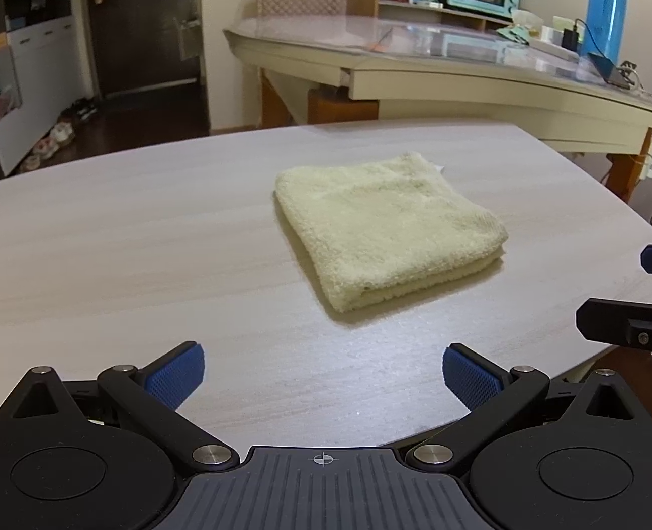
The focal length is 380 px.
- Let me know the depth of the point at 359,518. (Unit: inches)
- 1.8 inches
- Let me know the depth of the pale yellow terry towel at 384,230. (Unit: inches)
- 10.1 inches
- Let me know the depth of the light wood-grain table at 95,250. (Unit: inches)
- 10.2 inches
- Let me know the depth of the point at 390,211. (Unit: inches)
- 10.8 inches
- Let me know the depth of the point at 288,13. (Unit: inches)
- 57.6 inches
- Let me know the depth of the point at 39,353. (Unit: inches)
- 7.2 inches
